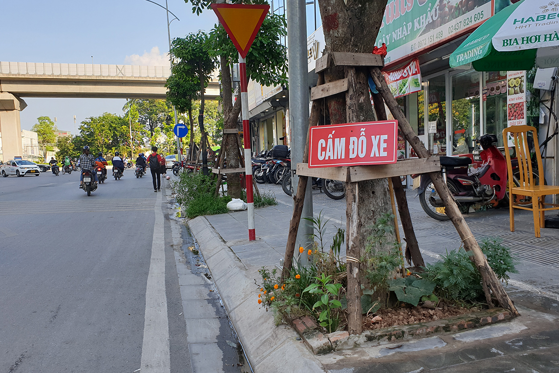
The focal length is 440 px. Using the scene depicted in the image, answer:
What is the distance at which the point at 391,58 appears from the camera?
1114 cm

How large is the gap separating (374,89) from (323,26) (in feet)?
2.20

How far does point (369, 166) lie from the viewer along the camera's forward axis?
328 cm

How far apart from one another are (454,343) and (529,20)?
3.59m

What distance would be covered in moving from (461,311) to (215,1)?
28.4 feet

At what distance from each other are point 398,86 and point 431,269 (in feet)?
27.8

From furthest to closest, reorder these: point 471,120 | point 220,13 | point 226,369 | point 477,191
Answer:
point 471,120 > point 477,191 > point 220,13 > point 226,369

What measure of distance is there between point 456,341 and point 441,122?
30.7ft

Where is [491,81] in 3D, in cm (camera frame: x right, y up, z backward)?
(455, 225, -935)

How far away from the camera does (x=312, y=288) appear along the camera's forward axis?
3.12 m

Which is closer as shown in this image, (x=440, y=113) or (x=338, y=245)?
(x=338, y=245)

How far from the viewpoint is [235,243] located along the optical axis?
21.5 feet

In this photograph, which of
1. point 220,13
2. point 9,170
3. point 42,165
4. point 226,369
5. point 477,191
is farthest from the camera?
point 42,165

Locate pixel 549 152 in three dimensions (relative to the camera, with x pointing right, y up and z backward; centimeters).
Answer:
(470, 59, -759)

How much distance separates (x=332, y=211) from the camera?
9266 millimetres

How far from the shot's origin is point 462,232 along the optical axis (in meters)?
3.38

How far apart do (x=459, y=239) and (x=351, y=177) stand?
3474 mm

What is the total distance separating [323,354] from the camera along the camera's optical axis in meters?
2.84

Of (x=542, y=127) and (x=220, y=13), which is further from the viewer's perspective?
(x=542, y=127)

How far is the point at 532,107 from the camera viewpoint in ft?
25.4

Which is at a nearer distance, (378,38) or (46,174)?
(378,38)

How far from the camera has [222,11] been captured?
561cm

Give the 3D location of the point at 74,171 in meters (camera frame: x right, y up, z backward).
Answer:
(-22.15, 1.64, -47.19)
